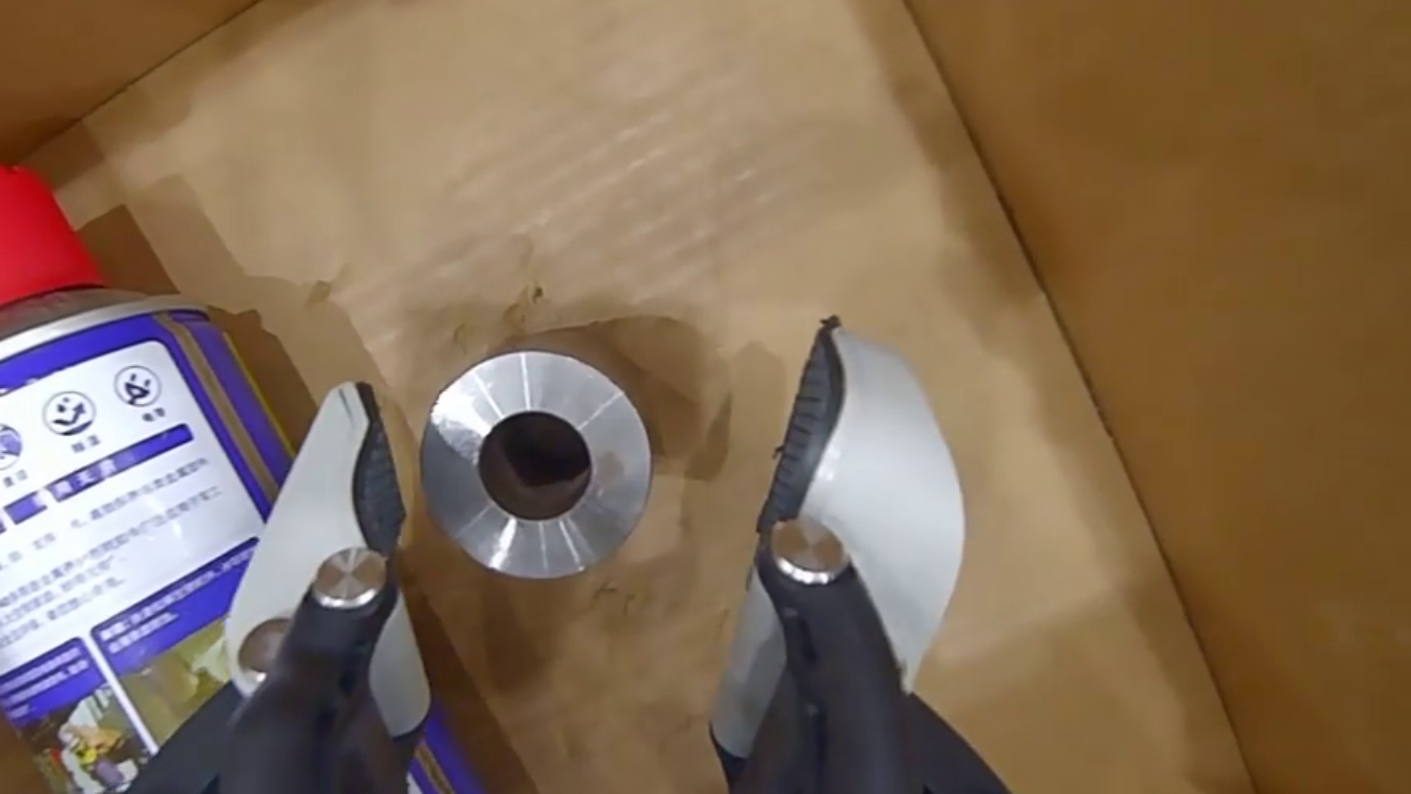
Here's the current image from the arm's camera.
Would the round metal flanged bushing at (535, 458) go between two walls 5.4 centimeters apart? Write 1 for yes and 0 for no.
1
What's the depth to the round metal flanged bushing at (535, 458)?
about 12.8 centimeters
